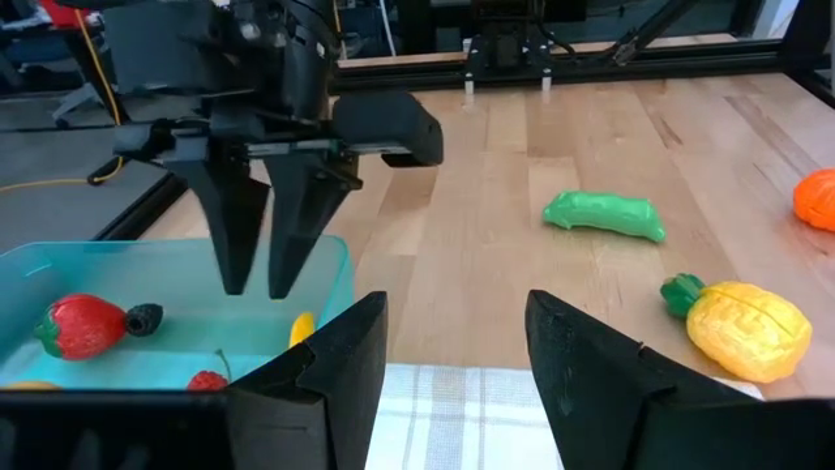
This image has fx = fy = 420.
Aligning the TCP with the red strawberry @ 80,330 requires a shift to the left.
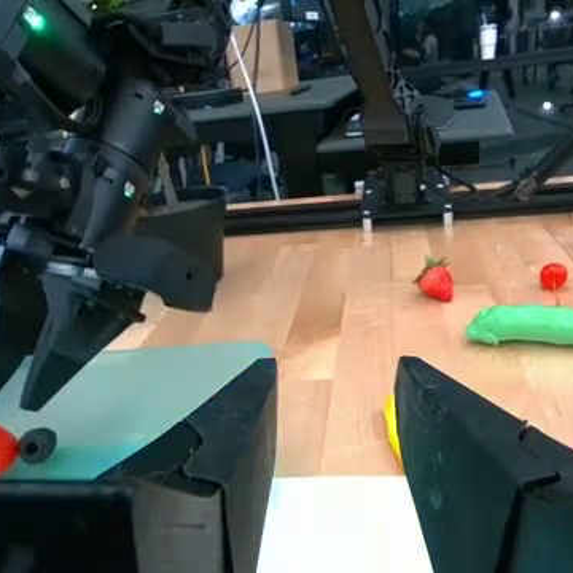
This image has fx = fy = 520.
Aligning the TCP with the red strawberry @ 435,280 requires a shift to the right.
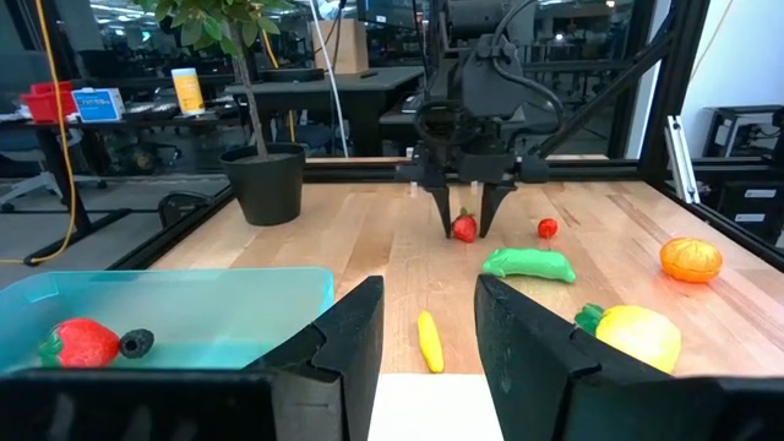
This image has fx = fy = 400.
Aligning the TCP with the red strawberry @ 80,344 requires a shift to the left.
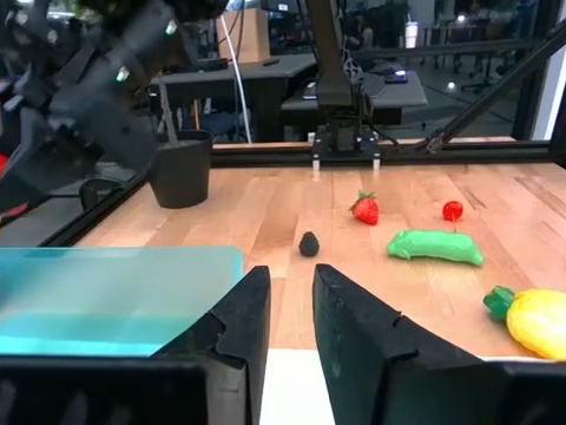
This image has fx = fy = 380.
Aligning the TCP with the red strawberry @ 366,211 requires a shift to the right.
